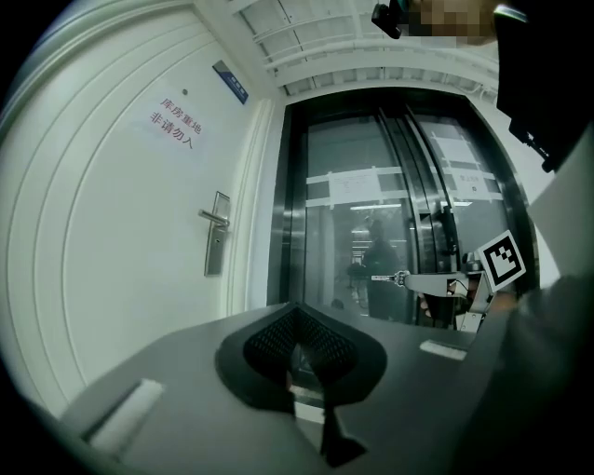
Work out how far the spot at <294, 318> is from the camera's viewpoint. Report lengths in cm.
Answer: 9.7 centimeters
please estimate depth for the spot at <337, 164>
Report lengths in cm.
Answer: 90.3 centimeters
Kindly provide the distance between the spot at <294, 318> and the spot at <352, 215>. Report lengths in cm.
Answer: 80.3 centimeters
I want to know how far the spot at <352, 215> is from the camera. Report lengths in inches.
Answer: 31.6 inches
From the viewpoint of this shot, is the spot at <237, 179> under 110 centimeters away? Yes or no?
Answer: yes
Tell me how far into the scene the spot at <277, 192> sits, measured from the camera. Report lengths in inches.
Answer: 34.2 inches
